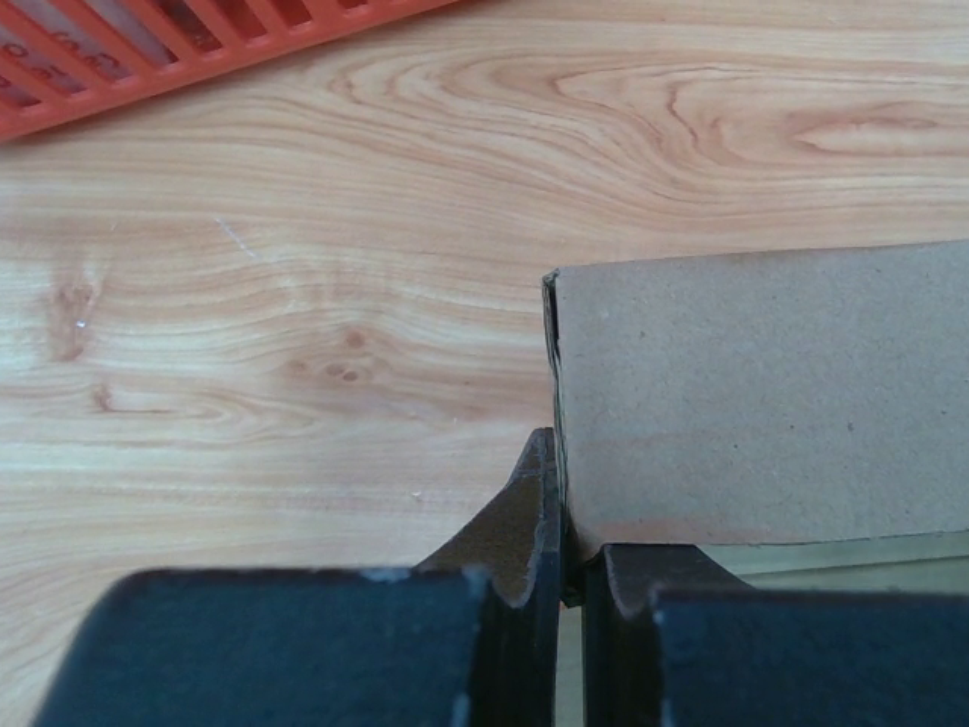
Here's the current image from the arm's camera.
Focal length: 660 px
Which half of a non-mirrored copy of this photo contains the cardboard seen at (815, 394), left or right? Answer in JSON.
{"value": "right"}
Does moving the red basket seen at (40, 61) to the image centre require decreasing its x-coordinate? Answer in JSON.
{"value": "no"}
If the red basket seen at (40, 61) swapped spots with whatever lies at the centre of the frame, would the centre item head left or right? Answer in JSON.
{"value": "left"}
